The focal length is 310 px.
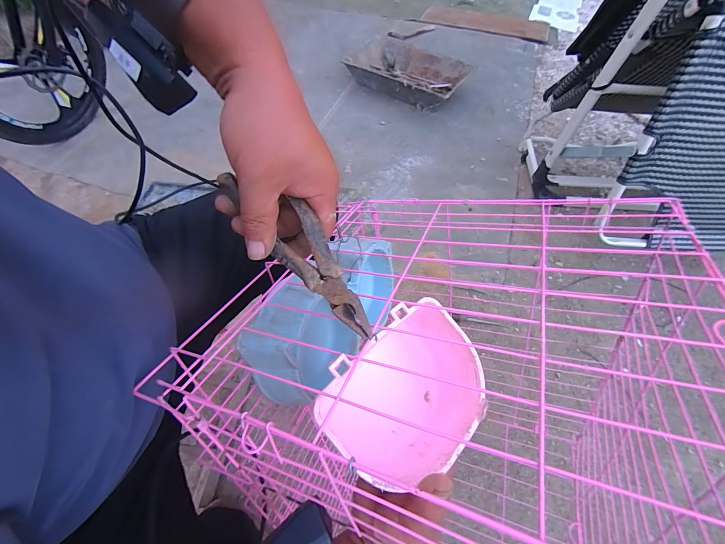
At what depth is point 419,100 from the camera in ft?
4.50

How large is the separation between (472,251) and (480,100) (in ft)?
2.79

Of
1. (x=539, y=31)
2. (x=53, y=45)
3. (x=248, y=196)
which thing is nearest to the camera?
(x=248, y=196)

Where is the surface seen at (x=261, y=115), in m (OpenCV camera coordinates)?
(-0.066, -0.103, 0.204)

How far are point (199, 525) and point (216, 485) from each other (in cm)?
31.2

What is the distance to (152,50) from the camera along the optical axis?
216mm

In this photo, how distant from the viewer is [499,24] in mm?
1785

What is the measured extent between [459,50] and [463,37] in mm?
142

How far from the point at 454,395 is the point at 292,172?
231mm

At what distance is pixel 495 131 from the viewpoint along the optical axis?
4.259 feet

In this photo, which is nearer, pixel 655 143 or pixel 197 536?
pixel 197 536

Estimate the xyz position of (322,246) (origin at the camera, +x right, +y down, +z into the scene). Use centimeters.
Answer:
(-3.0, -2.0, 23.9)

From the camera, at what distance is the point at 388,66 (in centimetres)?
138.3

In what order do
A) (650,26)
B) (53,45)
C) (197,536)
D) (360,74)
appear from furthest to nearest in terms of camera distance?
(360,74)
(53,45)
(650,26)
(197,536)

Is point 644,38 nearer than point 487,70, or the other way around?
point 644,38

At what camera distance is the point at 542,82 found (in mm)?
1543

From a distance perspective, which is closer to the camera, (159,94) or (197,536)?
(159,94)

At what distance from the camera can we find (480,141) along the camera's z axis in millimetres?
1254

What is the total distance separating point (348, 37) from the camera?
190.2 cm

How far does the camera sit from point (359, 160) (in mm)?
1230

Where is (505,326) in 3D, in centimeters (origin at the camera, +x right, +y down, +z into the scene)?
(39.2, 14.9, 85.4)

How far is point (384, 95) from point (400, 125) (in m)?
0.21

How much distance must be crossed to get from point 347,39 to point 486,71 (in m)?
0.89
